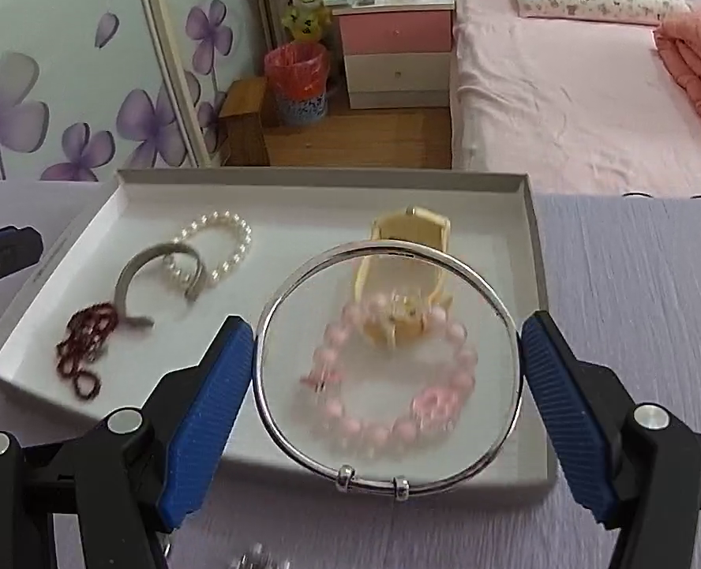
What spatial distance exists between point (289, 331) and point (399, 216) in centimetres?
9.2

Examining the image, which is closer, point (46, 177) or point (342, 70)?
point (46, 177)

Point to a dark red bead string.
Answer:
[82,345]

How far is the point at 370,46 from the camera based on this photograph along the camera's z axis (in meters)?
1.723

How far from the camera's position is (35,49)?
2.794 feet

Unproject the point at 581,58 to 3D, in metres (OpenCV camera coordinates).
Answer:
(0.652, -0.621, 1.153)

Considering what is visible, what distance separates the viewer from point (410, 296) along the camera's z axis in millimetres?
247

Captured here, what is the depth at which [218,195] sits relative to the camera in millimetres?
361

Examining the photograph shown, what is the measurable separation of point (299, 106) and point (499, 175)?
1.663 m

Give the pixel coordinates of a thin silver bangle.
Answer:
[390,484]

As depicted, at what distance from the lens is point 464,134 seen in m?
1.020

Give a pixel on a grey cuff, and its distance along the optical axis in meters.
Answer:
[129, 278], 0.317 meters

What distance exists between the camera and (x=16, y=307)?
0.277m

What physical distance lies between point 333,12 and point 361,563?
6.045 feet

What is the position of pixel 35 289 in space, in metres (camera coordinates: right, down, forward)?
(-0.223, 0.013, 0.295)

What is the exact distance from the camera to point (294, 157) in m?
1.750

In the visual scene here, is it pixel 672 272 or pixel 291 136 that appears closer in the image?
pixel 672 272

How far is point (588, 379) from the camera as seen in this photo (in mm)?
85

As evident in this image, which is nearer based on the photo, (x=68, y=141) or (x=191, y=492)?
(x=191, y=492)

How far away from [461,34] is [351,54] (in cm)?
52.5
